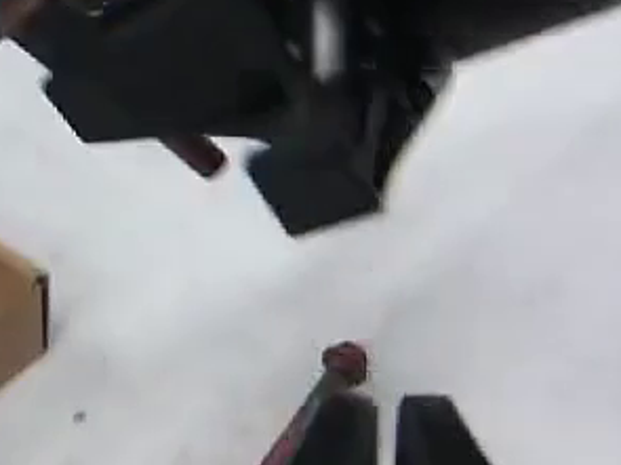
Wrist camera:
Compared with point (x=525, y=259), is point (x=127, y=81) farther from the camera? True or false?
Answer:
false
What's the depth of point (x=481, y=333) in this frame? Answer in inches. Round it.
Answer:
That's 18 inches.
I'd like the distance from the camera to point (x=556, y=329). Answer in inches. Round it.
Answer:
It's 18 inches away.
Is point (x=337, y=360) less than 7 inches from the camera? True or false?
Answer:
false
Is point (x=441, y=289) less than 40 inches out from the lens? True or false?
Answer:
true
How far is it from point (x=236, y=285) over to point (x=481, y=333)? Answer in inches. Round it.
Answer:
About 4 inches.
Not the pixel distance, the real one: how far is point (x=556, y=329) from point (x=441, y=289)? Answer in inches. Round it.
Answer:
Roughly 2 inches.
